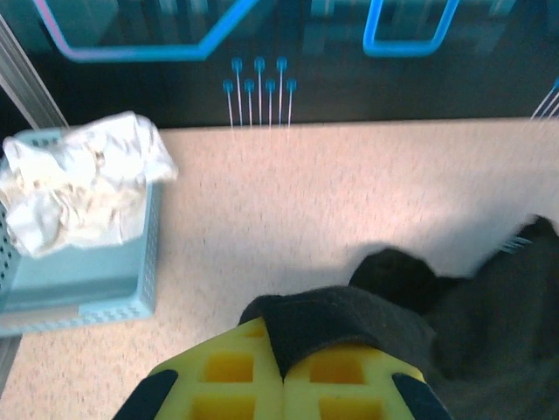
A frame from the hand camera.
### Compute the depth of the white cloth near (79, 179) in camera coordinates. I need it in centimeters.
44.9 cm.

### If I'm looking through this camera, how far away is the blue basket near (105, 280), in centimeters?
46.1 cm.

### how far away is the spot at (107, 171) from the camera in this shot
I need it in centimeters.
45.3 cm.

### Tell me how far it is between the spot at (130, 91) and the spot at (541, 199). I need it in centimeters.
72.1 cm.

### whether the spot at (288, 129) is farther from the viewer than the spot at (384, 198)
Yes.

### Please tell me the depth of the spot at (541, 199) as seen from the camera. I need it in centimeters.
56.6 cm.

